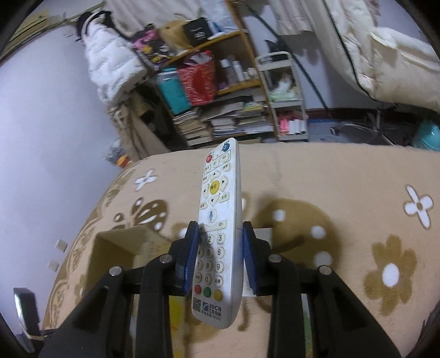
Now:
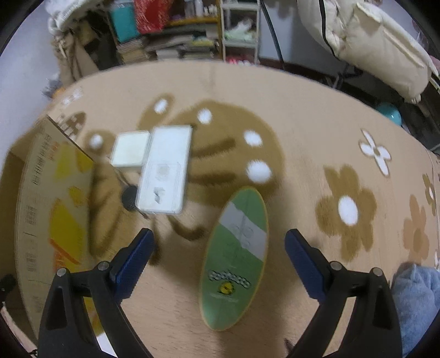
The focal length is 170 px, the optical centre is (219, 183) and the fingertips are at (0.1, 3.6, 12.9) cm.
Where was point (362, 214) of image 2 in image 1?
[403, 274]
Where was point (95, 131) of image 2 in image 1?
[182, 224]
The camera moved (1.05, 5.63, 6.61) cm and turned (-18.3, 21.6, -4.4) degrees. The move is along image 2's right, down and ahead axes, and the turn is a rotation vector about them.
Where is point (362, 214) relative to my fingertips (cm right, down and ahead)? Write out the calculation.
In image 1: (403, 274)
Lens distortion: too large to triangulate
Depth by eye ~ 15.3 cm
Right of the camera ~ 18.0 cm
Down from the camera ~ 3.9 cm
From the fingertips = (right, down, depth) - fingertips = (18.0, 3.9, 15.3) - (0.1, 3.6, 12.9) = (17.9, 0.3, 2.4) cm
Would the fingertips close on that exact spot? no
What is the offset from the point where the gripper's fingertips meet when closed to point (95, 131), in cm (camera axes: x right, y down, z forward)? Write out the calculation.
In image 1: (182, 224)
Lens distortion: too large to triangulate
Depth by eye ~ 21.9 cm
Right of the camera ~ -20.6 cm
Down from the camera ~ -8.6 cm
From the fingertips = (right, down, depth) - fingertips = (-20.6, -8.6, 21.9) - (0.1, 3.6, 12.9) = (-20.7, -12.2, 9.0) cm
Would the fingertips close on that exact spot? no
